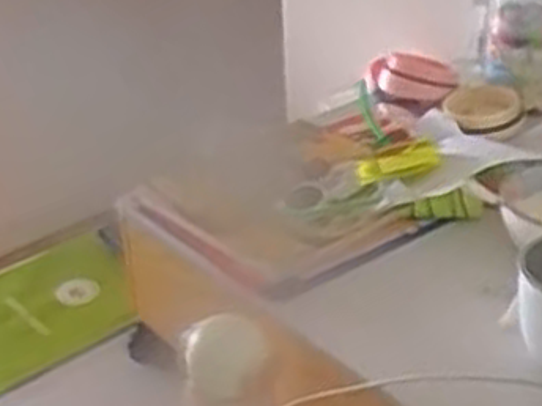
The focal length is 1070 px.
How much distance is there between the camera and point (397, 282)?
3.009ft

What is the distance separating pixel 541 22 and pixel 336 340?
434 mm

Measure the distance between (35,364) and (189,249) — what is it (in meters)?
0.257

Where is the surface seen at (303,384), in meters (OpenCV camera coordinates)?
(0.025, 0.141, 0.832)

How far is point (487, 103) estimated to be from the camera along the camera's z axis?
113.0 centimetres

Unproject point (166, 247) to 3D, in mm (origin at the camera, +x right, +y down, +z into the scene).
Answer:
(-96, 41, 988)

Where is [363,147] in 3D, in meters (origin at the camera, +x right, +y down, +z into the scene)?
(0.095, -0.057, 1.097)

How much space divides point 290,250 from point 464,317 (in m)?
0.169

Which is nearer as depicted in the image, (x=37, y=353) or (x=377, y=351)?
(x=377, y=351)

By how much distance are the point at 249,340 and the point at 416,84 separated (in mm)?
442

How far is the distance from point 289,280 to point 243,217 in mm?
98

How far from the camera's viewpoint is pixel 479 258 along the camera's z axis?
2.978 feet

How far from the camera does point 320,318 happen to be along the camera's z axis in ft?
2.965

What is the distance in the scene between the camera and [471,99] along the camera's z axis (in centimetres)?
114.3

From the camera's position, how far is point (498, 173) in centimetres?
94.8

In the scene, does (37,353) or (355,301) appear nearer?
(355,301)

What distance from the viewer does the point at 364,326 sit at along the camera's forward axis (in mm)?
889

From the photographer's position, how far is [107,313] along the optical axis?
3.755ft

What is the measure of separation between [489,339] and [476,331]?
13 mm

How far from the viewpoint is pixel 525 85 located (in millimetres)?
1135
